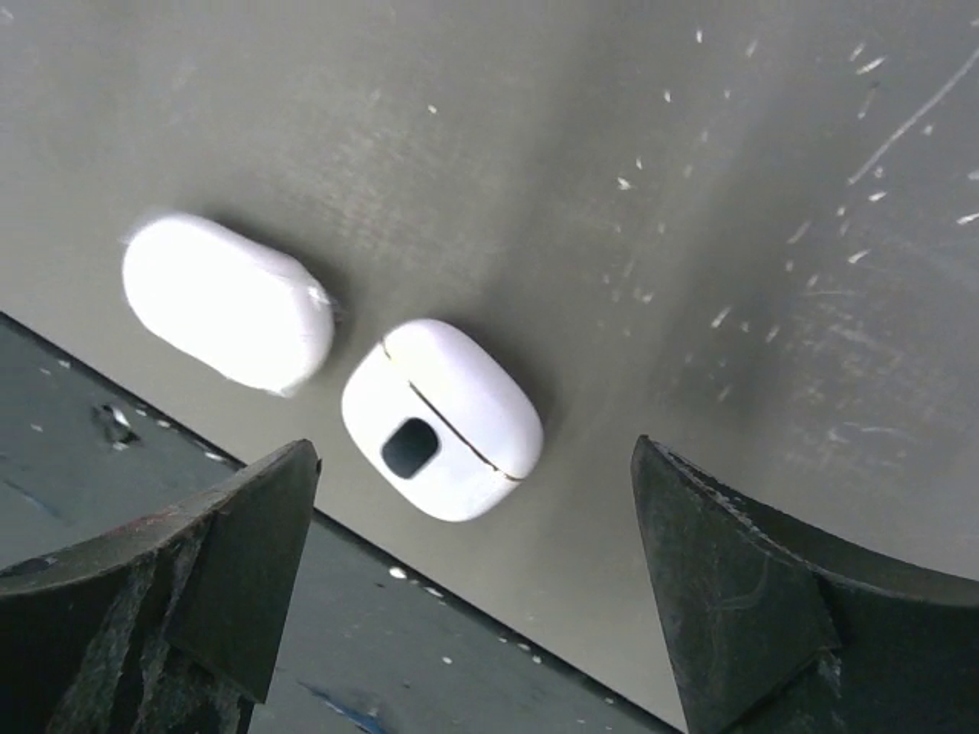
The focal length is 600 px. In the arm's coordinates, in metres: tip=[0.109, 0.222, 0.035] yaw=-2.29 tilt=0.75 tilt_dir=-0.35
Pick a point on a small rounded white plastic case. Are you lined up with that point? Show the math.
Small rounded white plastic case: pixel (447, 427)
Going straight down, the gripper lands at: (481, 446)
Offset right in the picture ~ -0.010 m
Offset up in the picture ~ 0.005 m
Picture right, in the arm's axes = (cos(yaw), sin(yaw)) = (cos(-2.29), sin(-2.29)) = (-0.659, -0.752)
Picture up, in the arm's axes = (-sin(yaw), cos(yaw)) = (0.752, -0.659)
Move = offset right * picture right + offset up * picture up = -0.010 * (-0.659, -0.752) + 0.005 * (0.752, -0.659) = (0.010, 0.004) m
Target = tip + move = (0.109, 0.222) + (0.010, 0.004) = (0.119, 0.226) m
Distance to move = sqrt(0.010**2 + 0.004**2) = 0.011 m
Lined up (within 0.02 m)? 0.011 < 0.02, so yes
